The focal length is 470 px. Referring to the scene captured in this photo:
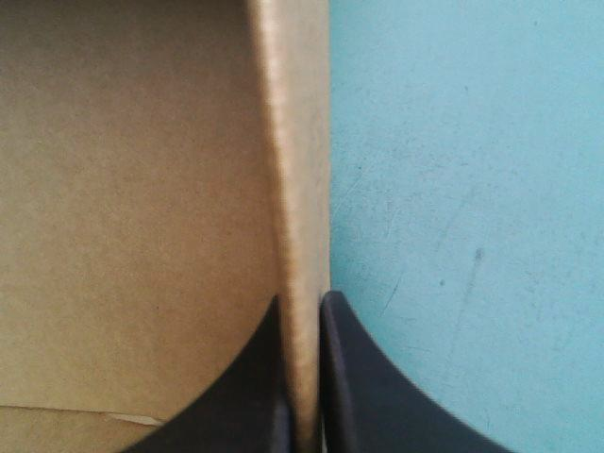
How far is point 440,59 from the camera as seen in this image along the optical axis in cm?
42.2

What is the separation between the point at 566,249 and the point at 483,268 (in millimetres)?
66

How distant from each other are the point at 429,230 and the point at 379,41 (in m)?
0.182

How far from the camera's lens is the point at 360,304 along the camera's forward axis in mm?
379

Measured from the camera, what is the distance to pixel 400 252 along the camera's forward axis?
385 mm

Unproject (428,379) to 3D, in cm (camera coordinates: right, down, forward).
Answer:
(9.8, 13.5, 36.0)

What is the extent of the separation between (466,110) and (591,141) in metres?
0.102

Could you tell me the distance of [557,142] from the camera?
39.3 cm

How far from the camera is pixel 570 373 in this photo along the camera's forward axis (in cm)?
35.1

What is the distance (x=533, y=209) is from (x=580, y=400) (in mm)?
146

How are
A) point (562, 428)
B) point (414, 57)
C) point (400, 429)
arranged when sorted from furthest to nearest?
point (414, 57) > point (562, 428) > point (400, 429)

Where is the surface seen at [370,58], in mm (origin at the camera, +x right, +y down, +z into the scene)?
(64, -133, 429)

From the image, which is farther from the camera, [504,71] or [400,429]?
[504,71]

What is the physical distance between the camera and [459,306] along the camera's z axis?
37.1 centimetres

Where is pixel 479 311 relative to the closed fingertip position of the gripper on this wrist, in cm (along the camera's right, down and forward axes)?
(13.9, 5.2, 24.6)

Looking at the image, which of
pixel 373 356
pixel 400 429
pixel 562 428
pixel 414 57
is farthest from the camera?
pixel 414 57

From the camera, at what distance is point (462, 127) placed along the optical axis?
1.328 feet

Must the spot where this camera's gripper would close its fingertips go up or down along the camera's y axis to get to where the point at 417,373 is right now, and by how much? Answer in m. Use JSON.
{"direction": "down", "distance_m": 0.098}

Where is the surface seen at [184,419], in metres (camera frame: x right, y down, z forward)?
(-0.017, 0.031, 0.068)

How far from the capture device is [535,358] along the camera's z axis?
35.6 cm

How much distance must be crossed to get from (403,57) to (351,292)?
217 millimetres

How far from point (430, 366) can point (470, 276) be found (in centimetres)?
7.8

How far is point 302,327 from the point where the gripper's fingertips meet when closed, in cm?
3.5

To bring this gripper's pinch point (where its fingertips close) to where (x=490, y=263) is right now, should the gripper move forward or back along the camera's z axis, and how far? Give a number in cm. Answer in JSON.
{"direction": "forward", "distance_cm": 25.3}

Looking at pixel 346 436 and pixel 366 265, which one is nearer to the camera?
pixel 346 436

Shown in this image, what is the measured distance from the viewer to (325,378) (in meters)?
0.094

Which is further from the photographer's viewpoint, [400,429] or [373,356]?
[373,356]
